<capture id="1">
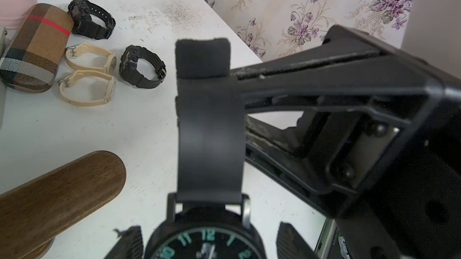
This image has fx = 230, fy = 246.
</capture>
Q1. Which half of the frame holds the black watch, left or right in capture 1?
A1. Left.

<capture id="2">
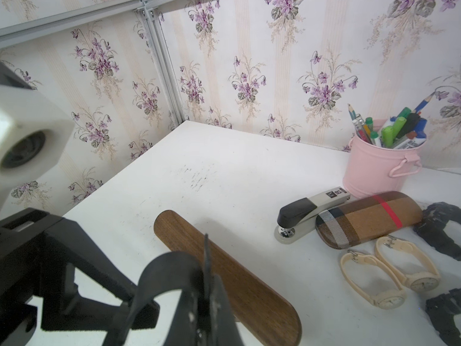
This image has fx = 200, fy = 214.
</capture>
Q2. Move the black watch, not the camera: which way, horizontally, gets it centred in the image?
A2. Left.

